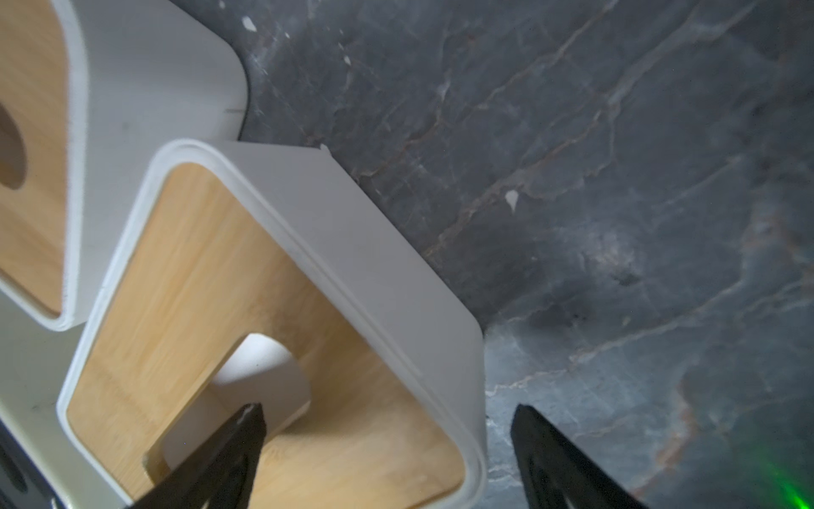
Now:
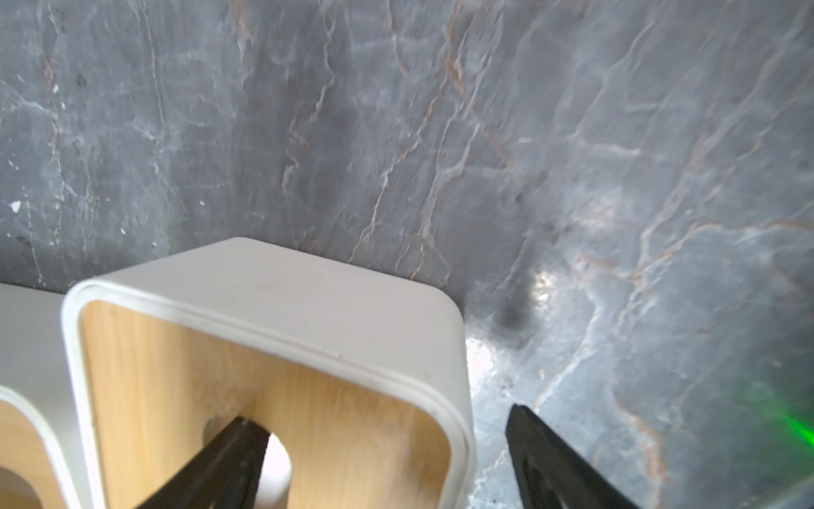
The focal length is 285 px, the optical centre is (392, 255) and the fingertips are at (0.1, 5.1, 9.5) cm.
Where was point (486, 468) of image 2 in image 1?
[503, 384]
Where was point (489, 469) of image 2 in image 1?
[505, 386]
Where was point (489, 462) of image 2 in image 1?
[508, 381]
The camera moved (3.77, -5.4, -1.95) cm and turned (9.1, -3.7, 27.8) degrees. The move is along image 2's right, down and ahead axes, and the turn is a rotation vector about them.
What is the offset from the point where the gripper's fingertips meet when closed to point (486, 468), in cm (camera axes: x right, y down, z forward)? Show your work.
Match in image 1: (503, 384)
Lens distortion: small
Without the rotation = (503, 384) rotated by (-9.1, 3.7, -27.8) degrees = (598, 365)
Disparity in x = 598 - 486 = 112 px
Pixels from centre = 598 - 392 = 206 px
Depth = (focal length * move right - pixels from centre * move ahead) / disparity = (285 * 3.77 - 206 * (-1.95)) / 112 = (1074.45 - (-401.7)) / 112 = 1476.15 / 112 = 13.2 cm
Right of the camera ≈ 4.3 cm
Down from the camera ≈ 9.2 cm
From the fingertips = (right, down, depth) - fingertips = (4.3, 9.2, 13.2) - (0.1, 5.1, 9.5) = (4.2, 4.1, 3.7) cm
Between the fingers? no
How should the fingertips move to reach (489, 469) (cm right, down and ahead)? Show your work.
Match in image 1: (505, 386)
Lens distortion: small
Without the rotation = (505, 386) rotated by (-9.1, 3.7, -27.8) degrees = (601, 366)
Disparity in x = 601 - 489 = 112 px
Pixels from centre = 601 - 392 = 209 px
Depth = (focal length * move right - pixels from centre * move ahead) / disparity = (285 * 3.77 - 209 * (-1.95)) / 112 = (1074.45 - (-407.55)) / 112 = 1482 / 112 = 13.2 cm
Right of the camera ≈ 4.5 cm
Down from the camera ≈ 9.2 cm
From the fingertips = (right, down, depth) - fingertips = (4.5, 9.2, 13.2) - (0.1, 5.1, 9.5) = (4.4, 4.1, 3.7) cm
Between the fingers? no
